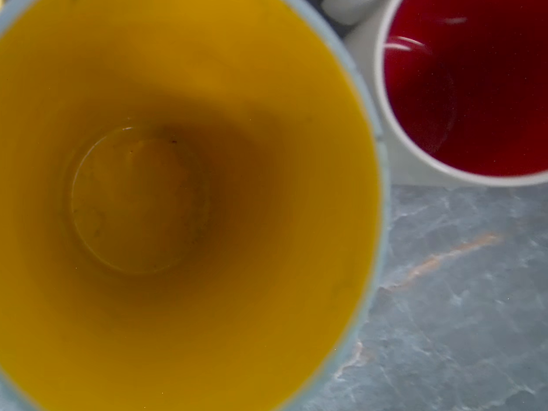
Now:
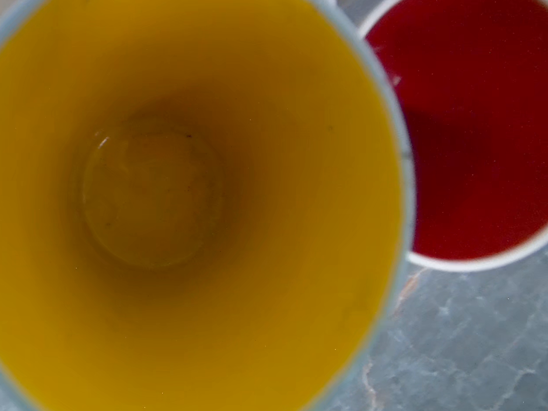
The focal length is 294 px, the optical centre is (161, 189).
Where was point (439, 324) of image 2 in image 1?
[448, 311]
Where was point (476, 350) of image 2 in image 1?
[477, 348]
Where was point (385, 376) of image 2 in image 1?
[377, 336]
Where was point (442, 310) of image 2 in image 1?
[455, 298]
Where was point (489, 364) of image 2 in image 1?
[487, 367]
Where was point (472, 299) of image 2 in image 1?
[491, 300]
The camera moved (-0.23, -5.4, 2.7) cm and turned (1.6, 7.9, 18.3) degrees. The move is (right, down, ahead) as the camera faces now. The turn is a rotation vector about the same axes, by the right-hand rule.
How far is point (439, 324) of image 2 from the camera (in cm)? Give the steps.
Match in image 1: (448, 311)
Lens distortion: small, but non-square pixels can throw off triangulation
Depth ≈ 17.1 cm
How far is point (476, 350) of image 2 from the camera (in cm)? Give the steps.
Match in image 1: (477, 348)
Lens distortion: small, but non-square pixels can throw off triangulation
Depth ≈ 17.1 cm
